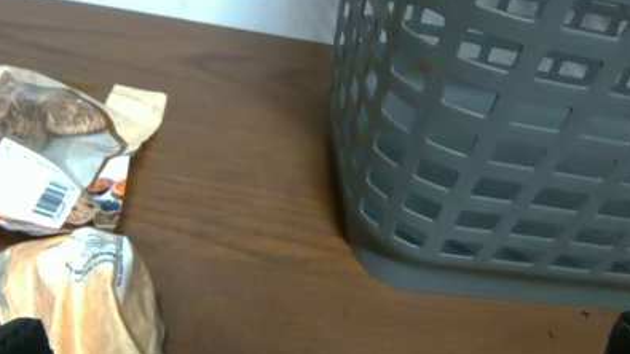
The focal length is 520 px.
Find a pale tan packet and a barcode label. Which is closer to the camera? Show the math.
Pale tan packet: at (70, 279), depth ≈ 21.8 cm
Barcode label: at (24, 188), depth ≈ 27.4 cm
Comparison: 21.8 < 27.4
Closer: pale tan packet
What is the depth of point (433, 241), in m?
0.279
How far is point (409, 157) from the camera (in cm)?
25.3
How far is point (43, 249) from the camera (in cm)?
23.9
